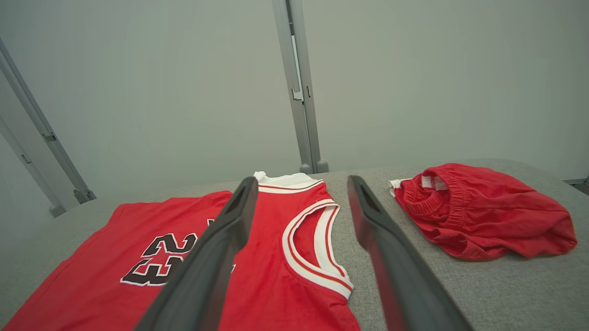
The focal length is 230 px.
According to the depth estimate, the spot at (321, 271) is 21.9 centimetres from the camera.
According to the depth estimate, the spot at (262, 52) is 54.0 centimetres from the camera.
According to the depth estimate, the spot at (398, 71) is 54.8 centimetres from the camera.
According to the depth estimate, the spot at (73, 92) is 63.6 centimetres from the camera.
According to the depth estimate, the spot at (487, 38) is 49.6 centimetres from the camera.
